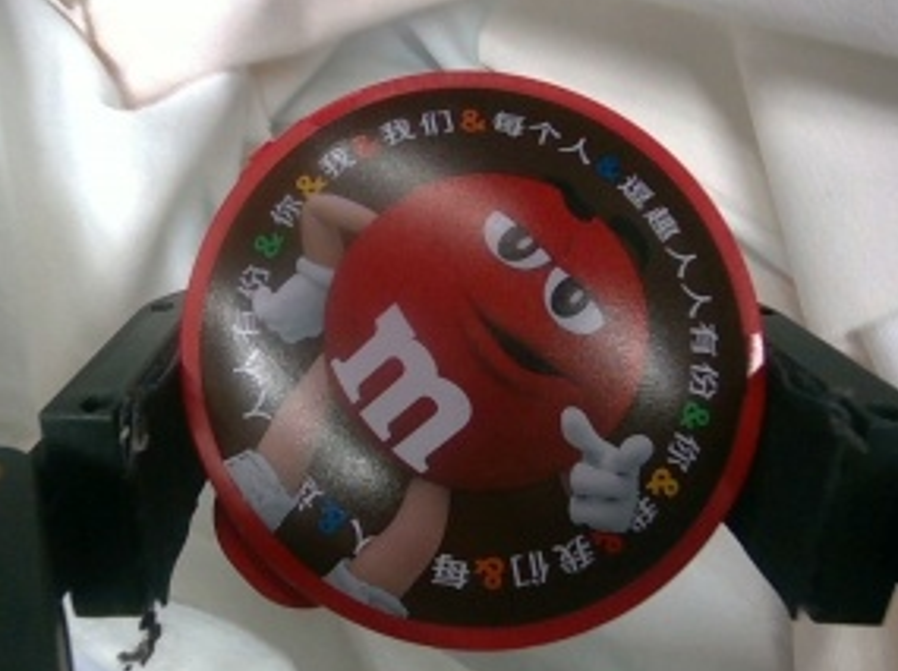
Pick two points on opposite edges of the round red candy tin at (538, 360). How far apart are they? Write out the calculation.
True span: about 6.7 cm
Opposite edges: (184, 360), (760, 360)
Span in the image = 760 - 184 = 576 px
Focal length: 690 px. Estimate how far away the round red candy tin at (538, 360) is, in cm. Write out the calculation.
Depth = focal length * true span / span in the image = 690 * 6.7 / 576 = 8.0 cm
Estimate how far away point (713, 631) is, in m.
0.17
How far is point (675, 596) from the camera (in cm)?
17.6
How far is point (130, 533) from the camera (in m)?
0.07
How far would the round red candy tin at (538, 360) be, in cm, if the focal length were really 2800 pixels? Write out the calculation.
Depth = focal length * true span / span in the image = 2800 * 6.7 / 576 = 32.6 cm
